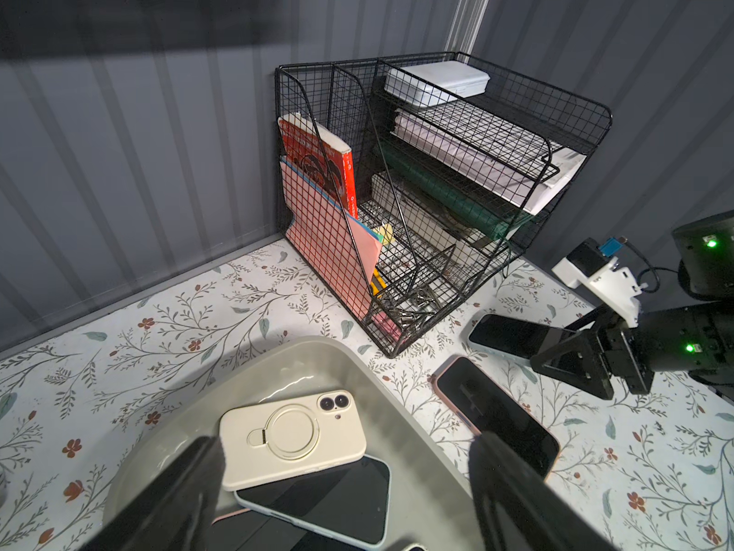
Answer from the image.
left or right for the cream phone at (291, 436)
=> Left.
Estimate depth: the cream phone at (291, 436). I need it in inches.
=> 12.9 inches.
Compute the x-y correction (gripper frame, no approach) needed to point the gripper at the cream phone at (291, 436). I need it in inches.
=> Left: 2.1 inches and down: 8.0 inches.
